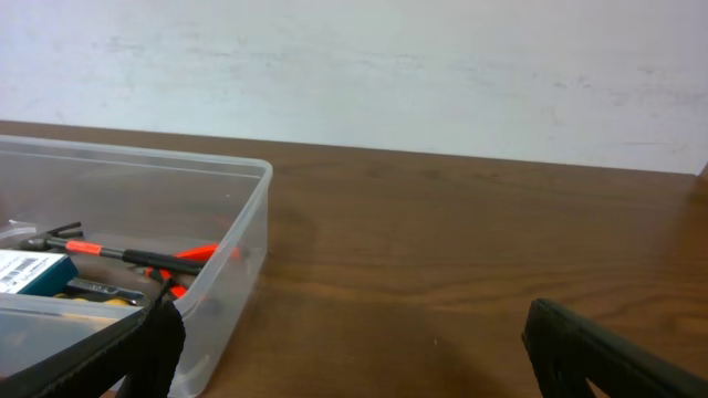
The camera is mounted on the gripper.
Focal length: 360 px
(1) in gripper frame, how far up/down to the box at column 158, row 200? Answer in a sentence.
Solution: The TCP, moving up or down in the gripper's frame to center on the box at column 158, row 200, needs to go 7.9 cm down.
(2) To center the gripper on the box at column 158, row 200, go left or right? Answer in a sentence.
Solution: Horizontally, the box at column 158, row 200 is offset from the gripper to the left.
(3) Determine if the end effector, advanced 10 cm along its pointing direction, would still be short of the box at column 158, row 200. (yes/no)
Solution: Yes
